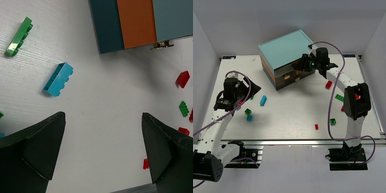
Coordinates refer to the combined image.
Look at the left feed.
From the wrist camera view, how far is the cyan brick seen at (58, 79) from the fingertips?
(A) 32.1 cm (B) 16.6 cm
Answer:
(B)
From the wrist camera view, how far is the flat green brick seen at (19, 36) from the fingertips?
(A) 5.3 cm (B) 20.1 cm (C) 2.7 cm (D) 10.3 cm
Answer:
(B)
